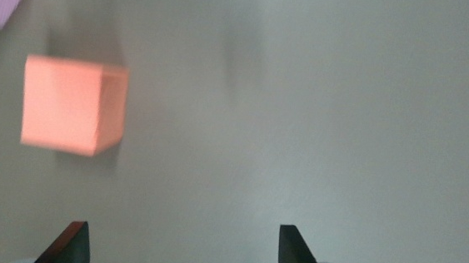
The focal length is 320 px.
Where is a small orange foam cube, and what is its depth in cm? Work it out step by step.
Pixel: (75, 98)
Opposite edges: (23, 100), (124, 113)
Apparent size = sqrt((124 - 23)^2 + (113 - 100)^2) = 102 px
Real size ≈ 8.1 cm
Distance from the camera = focal length * real size / apparent size = 320 * 8.1 / 102 = 25.4 cm
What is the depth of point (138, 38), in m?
0.284
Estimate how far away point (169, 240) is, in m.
0.310
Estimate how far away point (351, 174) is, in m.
0.284
